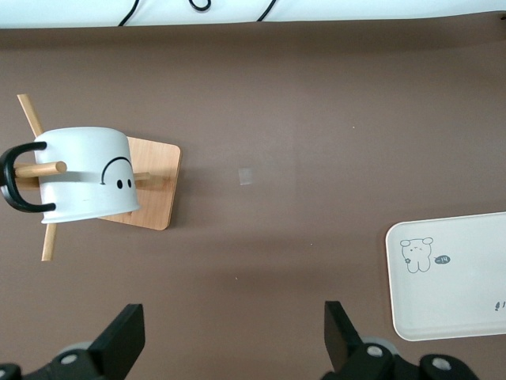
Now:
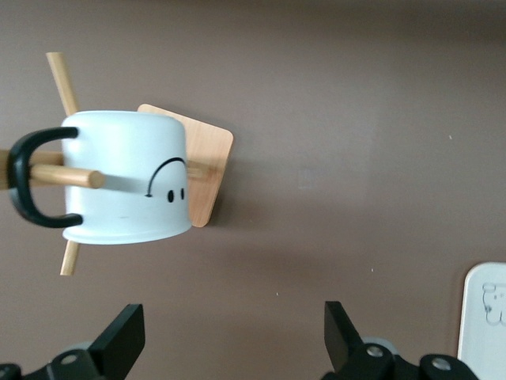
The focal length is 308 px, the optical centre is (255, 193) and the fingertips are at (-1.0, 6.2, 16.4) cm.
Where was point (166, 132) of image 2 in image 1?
[111, 138]
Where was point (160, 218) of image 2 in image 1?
[114, 200]
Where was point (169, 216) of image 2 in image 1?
[120, 198]
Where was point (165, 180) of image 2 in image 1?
[114, 172]
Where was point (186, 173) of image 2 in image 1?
[131, 170]
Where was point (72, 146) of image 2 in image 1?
[42, 155]
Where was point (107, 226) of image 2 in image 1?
[74, 207]
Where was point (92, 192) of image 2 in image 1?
[60, 185]
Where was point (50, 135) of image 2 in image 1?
[25, 148]
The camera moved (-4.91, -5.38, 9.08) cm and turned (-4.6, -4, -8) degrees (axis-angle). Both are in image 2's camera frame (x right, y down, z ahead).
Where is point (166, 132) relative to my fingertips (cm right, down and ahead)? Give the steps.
Same point in image 1: (111, 138)
Lens distortion: small
With the camera's turn undone = (111, 138) rotated by (4.6, 4, 8) degrees = (144, 96)
Parallax in y = 96 - 132 = -36 px
Pixels from centre = 96 - 193 = -97 px
Depth = (focal length × move down - pixels from centre × move ahead) / parallax = (308 × (-5.38) - (-97) × 9.08) / (-36) = (-1657.04 - (-880.76)) / (-36) = -776.28 / (-36) = 21.6 cm
Right of the camera = (x - centre x) × depth / focal length = (166 - 255) × 21.6 / 308 = -6.2 cm
Down from the camera = (y - centre y) × depth / focal length = (132 - 193) × 21.6 / 308 = -4.3 cm
Offset = (right, down, depth) - fingertips = (-6.2, -4.3, 21.6) - (-1.0, 6.2, 16.4) = (-5.2, -10.5, 5.2) cm
Is that point where the fingertips would close? no
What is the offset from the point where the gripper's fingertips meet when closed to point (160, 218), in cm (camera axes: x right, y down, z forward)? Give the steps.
Same point in image 1: (114, 200)
Lens distortion: small
With the camera's turn undone = (114, 200) rotated by (4.6, 4, 8) degrees = (141, 158)
Parallax in y = 158 - 218 = -60 px
Pixels from centre = 158 - 193 = -35 px
Depth = (focal length × move down - pixels from centre × move ahead) / parallax = (308 × (-5.38) - (-35) × 9.08) / (-60) = (-1657.04 - (-317.8)) / (-60) = -1339.24 / (-60) = 22.3 cm
Right of the camera = (x - centre x) × depth / focal length = (160 - 255) × 22.3 / 308 = -6.9 cm
Down from the camera = (y - centre y) × depth / focal length = (218 - 193) × 22.3 / 308 = 1.8 cm
Offset = (right, down, depth) - fingertips = (-6.9, 1.8, 22.3) - (-1.0, 6.2, 16.4) = (-5.9, -4.4, 5.9) cm
Is that point where the fingertips would close? no
